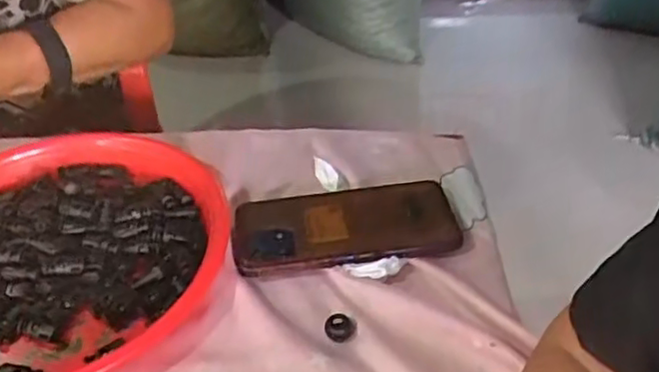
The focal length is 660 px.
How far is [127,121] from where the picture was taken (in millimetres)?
836

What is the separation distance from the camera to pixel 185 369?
1.361ft

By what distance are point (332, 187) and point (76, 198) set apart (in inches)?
7.88

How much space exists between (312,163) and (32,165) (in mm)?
239

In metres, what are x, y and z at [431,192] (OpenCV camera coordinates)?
(0.081, 0.005, 0.528)

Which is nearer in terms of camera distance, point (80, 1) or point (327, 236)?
point (327, 236)

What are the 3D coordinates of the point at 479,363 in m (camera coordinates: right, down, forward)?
(0.093, 0.109, 0.409)

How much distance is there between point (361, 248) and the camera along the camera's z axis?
1.576ft

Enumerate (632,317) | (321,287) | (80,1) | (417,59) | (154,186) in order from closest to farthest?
(632,317), (321,287), (154,186), (80,1), (417,59)

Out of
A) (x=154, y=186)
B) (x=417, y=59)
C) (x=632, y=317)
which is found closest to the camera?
(x=632, y=317)

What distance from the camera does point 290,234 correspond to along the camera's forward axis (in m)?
0.493

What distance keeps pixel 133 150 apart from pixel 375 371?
288 mm

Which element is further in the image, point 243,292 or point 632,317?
point 243,292

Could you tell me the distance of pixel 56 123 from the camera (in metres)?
0.786

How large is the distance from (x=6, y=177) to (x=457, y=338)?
39.6cm

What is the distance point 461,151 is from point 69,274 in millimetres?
328

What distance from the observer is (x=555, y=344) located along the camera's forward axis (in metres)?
0.347

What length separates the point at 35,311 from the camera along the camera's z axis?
44.6cm

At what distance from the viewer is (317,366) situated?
41.3cm

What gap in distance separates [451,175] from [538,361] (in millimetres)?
234

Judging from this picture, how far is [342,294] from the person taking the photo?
459 mm

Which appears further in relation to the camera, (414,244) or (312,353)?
(414,244)

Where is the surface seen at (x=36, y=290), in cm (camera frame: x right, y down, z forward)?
(-20.0, 7.1, 45.4)
